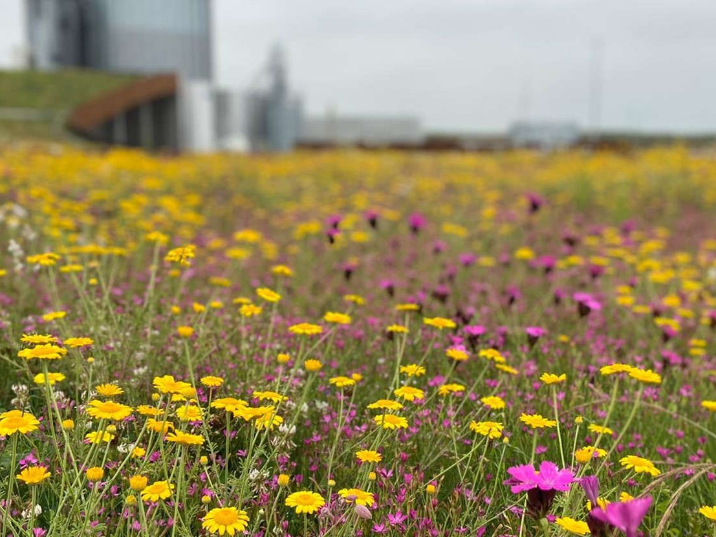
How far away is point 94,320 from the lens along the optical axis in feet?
8.44

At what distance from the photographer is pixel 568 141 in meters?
56.1

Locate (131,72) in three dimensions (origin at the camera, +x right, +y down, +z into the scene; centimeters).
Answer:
(-1255, -1084, 4021)

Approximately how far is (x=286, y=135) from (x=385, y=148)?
6843mm

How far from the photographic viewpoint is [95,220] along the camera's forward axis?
5867 millimetres

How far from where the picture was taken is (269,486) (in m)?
2.00

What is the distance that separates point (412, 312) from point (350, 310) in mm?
382

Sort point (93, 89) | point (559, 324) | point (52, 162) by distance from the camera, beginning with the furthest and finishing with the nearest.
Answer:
1. point (93, 89)
2. point (52, 162)
3. point (559, 324)

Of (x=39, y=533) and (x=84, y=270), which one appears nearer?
(x=39, y=533)

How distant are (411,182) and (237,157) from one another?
14.3 ft

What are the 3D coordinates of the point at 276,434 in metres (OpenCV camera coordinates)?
(-0.23, 0.47, 2.06)

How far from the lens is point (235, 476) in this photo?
6.46ft

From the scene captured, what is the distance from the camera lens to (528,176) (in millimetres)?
12428

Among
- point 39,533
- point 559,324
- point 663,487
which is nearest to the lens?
point 39,533

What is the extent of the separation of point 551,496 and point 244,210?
24.5 feet

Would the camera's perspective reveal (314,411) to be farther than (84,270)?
No

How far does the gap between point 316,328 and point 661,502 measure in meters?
1.11

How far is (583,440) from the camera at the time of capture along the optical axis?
232cm

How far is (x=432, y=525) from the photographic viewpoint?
184 centimetres

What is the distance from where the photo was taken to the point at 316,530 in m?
1.93

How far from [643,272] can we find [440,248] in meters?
1.88

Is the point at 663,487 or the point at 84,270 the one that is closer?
the point at 663,487

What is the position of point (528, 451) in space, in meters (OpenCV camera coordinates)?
(0.53, 0.57, 2.29)
